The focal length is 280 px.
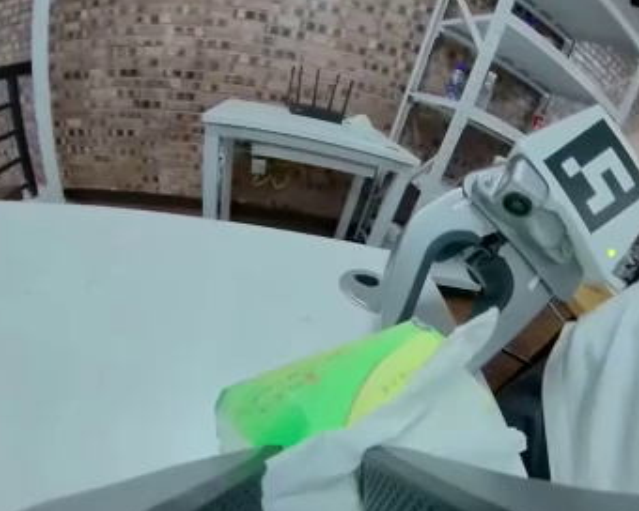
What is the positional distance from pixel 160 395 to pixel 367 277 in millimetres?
231

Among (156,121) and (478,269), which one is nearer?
(478,269)

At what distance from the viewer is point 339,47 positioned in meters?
1.459

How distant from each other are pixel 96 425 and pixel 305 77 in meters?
1.804

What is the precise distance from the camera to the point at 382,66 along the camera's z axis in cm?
152.2

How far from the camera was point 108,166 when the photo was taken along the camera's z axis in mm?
1672

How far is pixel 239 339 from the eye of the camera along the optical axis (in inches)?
7.90

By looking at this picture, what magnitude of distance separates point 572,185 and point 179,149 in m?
1.973

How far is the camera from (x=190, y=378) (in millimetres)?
163

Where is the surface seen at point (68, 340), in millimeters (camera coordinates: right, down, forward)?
(-180, 53, 158)

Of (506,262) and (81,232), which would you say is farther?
(81,232)

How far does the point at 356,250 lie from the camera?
0.355 m

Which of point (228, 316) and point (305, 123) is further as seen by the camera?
point (305, 123)

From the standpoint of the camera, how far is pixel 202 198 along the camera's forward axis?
1893mm

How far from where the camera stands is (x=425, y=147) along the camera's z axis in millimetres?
1765

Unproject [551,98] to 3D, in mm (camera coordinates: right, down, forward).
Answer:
(1543, -1135, 1545)

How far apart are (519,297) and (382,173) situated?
1631 mm

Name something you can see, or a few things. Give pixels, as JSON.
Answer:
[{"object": "pack", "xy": [322, 387]}]
